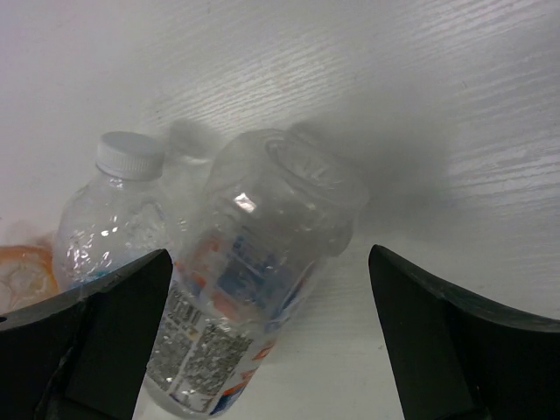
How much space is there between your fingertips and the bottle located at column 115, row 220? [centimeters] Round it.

approx. 10 centimeters

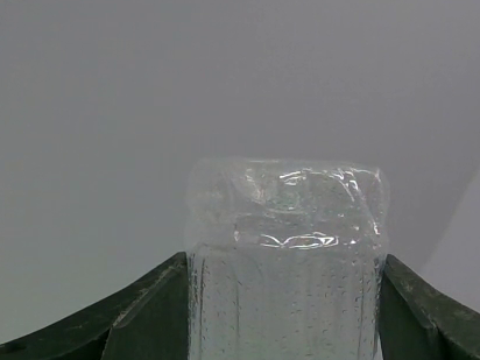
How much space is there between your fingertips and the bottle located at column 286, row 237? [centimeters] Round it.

approx. 1 centimeter

